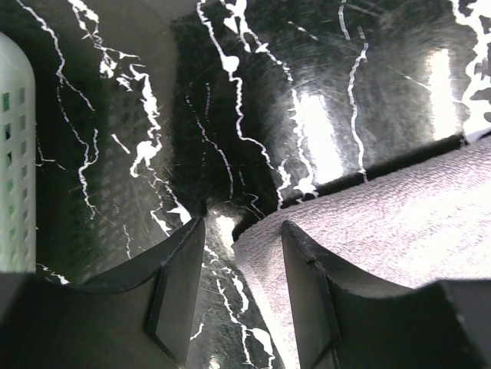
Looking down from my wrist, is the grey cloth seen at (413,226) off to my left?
nope

